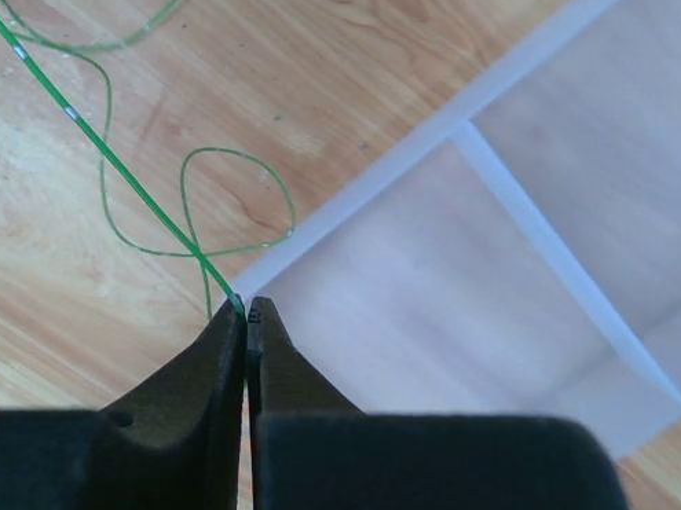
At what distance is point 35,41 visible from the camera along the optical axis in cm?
27.2

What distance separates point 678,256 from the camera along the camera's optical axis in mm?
327

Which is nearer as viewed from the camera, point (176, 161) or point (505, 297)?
point (176, 161)

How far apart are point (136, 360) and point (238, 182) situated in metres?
0.116

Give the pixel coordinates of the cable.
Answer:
(41, 76)

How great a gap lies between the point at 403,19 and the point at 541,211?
0.119 metres

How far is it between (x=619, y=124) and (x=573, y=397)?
147mm

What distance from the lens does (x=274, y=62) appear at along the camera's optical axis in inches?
11.22

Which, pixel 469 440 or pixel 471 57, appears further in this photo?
pixel 471 57

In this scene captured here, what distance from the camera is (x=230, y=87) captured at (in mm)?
286

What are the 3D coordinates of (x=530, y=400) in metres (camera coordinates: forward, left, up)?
(0.346, -0.105, -0.081)

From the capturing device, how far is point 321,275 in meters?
0.316

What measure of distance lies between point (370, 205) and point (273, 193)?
0.051m

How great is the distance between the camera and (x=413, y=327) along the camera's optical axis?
32.8 cm

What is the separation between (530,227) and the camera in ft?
1.039

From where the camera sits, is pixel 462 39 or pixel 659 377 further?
pixel 659 377

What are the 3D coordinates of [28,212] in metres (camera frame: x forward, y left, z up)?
(0.294, 0.164, 0.022)

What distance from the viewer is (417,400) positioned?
1.116ft
